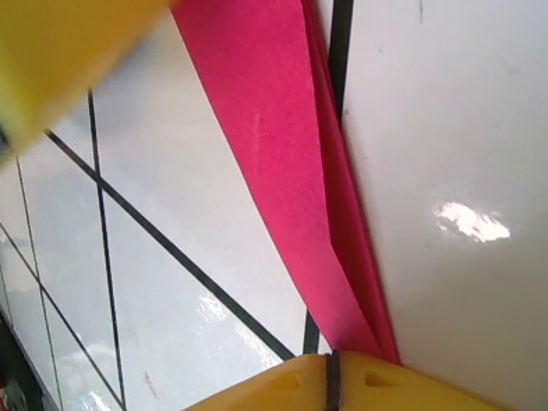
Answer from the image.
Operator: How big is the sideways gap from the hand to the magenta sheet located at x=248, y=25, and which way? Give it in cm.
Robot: 1.4 cm left
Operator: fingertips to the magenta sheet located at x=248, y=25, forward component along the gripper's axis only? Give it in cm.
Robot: approx. 2.0 cm
